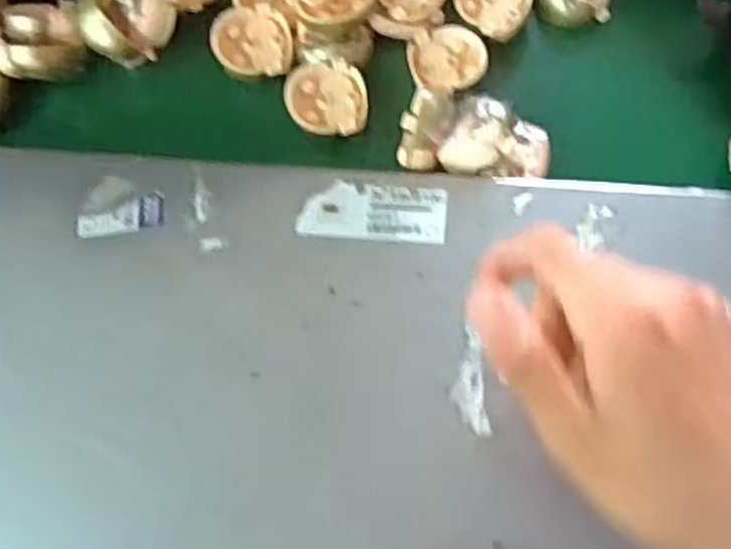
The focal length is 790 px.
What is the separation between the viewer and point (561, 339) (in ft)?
0.909

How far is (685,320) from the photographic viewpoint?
0.264 meters

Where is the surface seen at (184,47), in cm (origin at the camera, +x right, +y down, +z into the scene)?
(-11.1, -14.4, 49.9)

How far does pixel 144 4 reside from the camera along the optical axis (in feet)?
1.559

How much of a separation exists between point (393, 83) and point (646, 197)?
169 millimetres

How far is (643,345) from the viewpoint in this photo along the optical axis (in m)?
0.259

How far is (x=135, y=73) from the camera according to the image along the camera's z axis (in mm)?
502

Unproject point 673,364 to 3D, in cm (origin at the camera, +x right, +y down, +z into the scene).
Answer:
(10.3, 3.0, 25.6)

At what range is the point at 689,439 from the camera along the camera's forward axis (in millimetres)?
258

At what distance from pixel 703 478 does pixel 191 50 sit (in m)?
0.387

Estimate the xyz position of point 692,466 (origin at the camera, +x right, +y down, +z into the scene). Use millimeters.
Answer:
(110, 63, 259)

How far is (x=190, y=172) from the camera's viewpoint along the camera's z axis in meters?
0.454

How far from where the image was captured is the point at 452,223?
0.423 metres

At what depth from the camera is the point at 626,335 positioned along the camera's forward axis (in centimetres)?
26.1

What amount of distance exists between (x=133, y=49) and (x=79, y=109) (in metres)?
0.052
